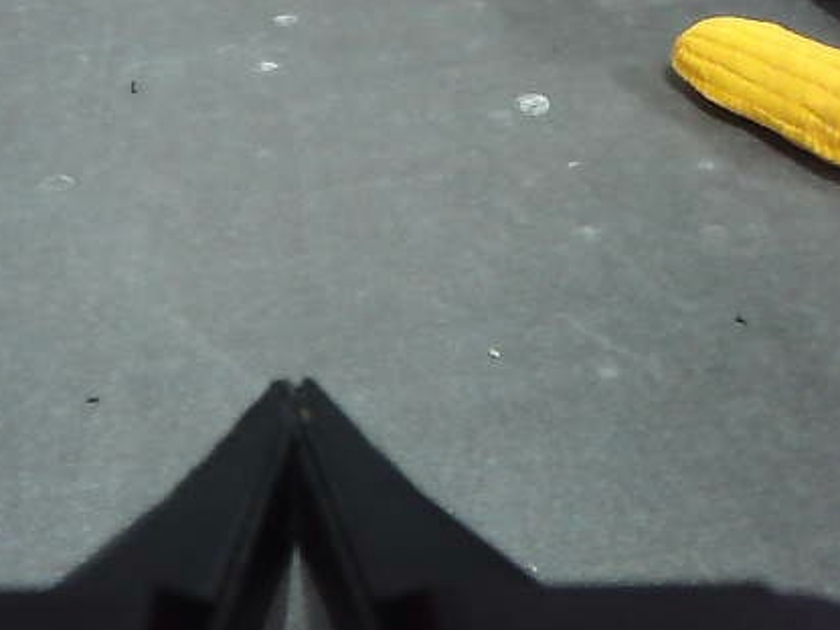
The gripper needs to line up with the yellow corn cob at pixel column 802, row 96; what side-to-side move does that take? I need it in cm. From here, 20.7 cm right.
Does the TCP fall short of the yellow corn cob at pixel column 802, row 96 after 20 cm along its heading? Yes
